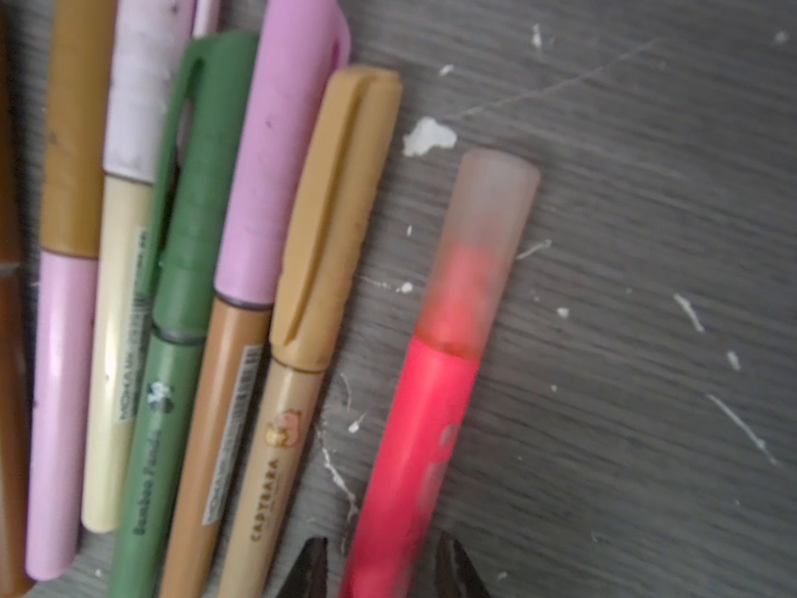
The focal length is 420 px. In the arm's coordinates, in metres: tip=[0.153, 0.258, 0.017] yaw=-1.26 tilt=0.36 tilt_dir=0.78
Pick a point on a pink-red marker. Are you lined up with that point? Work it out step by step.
Pink-red marker: pixel (495, 178)
Where the gripper would land: (382, 557)
Offset right in the image ≈ 0.022 m
Offset up in the image ≈ 0.076 m
Image right, in the arm's axes = (cos(yaw), sin(yaw)) = (cos(-1.26), sin(-1.26)) = (0.306, -0.952)
Image up, in the arm's axes = (-sin(yaw), cos(yaw)) = (0.952, 0.306)
Move = offset right * image right + offset up * image up = 0.022 * (0.306, -0.952) + 0.076 * (0.952, 0.306) = (0.079, 0.002) m
New position = tip + move = (0.153, 0.258) + (0.079, 0.002) = (0.232, 0.260) m
Distance to move = sqrt(0.079^2 + 0.002^2) = 0.079 m
Lined up (within 0.02 m)? 0.079 >= 0.02, so no
